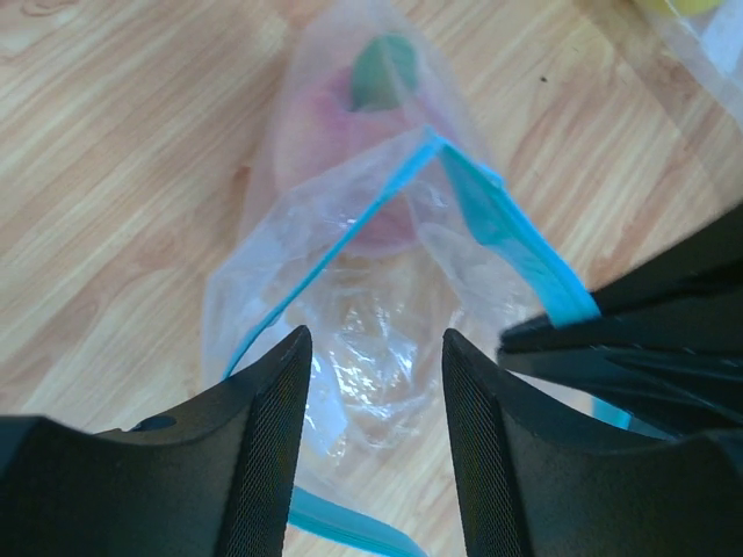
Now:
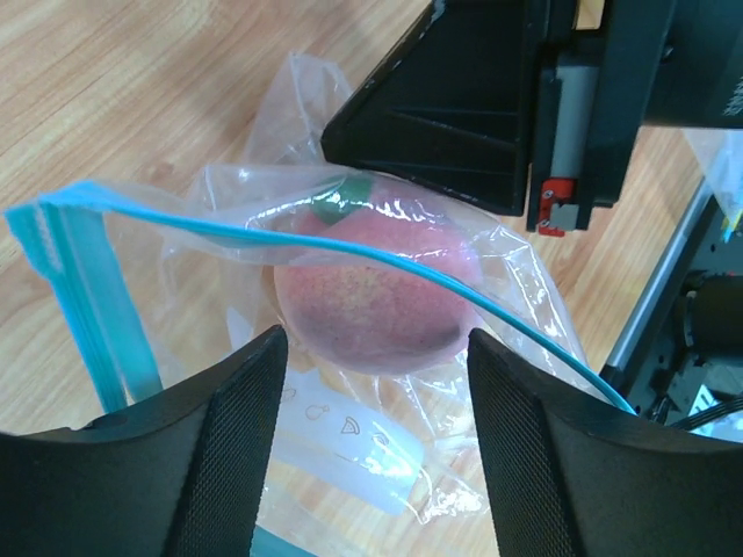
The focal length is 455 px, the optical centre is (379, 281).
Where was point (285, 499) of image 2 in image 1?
[331, 456]
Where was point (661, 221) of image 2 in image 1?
hidden
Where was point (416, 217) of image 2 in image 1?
moved
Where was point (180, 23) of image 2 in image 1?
[259, 49]
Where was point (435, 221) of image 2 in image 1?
moved
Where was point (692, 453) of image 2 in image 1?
on the gripper
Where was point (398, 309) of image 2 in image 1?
moved
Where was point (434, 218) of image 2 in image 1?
moved
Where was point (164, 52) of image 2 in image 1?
[245, 74]
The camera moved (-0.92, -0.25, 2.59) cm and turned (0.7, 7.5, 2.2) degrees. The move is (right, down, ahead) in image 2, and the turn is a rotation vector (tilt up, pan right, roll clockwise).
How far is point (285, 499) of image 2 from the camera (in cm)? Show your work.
Match in image 1: (331, 456)
Lens distortion: small
Corrected for the turn = (331, 456) rotated by (-0.7, -7.5, -2.2) degrees = (276, 469)
Shift in y = 469 - 499 = -30 px
Pixels from centre = 469 - 281 = 188 px
Depth = (focal length × move down - pixels from centre × move ahead) / shift = (455 × (-0.25) - 188 × 2.59) / (-30) = (-113.75 - 486.92) / (-30) = -600.67 / (-30) = 20.0 cm
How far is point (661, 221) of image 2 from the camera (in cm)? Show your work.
Match in image 1: hidden, so can't triangulate
Estimated depth ≈ 32.1 cm
